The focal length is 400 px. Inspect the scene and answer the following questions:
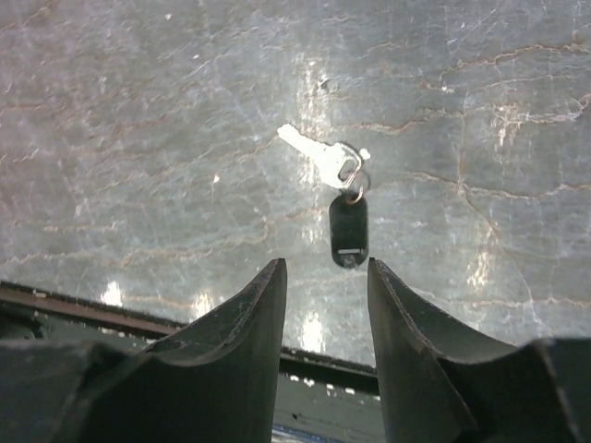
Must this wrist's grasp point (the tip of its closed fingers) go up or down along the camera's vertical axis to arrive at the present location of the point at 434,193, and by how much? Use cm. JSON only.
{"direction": "up", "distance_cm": 3.4}

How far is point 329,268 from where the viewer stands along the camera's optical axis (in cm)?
25.9

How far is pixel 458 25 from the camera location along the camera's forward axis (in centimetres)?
18.3

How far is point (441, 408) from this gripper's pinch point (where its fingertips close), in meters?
0.095

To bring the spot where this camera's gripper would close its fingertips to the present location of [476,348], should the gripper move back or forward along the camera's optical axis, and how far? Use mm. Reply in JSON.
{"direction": "back", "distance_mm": 82}

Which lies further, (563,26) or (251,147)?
(251,147)

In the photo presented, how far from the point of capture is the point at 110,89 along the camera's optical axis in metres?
0.266

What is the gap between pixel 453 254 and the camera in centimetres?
22.5

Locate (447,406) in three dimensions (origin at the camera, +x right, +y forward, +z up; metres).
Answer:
(0.021, 0.053, -0.026)

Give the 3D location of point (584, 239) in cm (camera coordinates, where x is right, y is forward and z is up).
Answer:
(15.4, 19.7, -1.0)

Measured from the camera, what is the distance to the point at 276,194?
9.93 inches

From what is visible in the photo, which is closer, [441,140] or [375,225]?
[441,140]

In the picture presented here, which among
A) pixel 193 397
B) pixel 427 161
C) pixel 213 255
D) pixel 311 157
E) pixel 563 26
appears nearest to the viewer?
pixel 193 397

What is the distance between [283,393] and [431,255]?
17.0cm

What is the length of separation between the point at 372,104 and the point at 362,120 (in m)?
0.010

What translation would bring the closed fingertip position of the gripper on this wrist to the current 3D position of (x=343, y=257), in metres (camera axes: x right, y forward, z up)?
(0.018, 0.098, -0.005)

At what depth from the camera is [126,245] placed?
0.315 m

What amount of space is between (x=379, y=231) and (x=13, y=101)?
273mm

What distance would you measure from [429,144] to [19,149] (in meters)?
0.297

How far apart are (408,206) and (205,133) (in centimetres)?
13.2

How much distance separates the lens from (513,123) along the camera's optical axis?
18.9cm

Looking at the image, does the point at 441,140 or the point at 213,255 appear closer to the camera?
the point at 441,140

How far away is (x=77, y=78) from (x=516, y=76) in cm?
26.5

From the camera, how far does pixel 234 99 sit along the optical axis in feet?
0.782

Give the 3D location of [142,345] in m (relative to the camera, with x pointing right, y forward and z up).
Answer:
(-0.130, 0.353, -0.107)

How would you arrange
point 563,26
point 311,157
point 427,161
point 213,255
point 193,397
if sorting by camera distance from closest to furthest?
point 193,397 → point 563,26 → point 427,161 → point 311,157 → point 213,255

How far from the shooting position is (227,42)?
227 millimetres
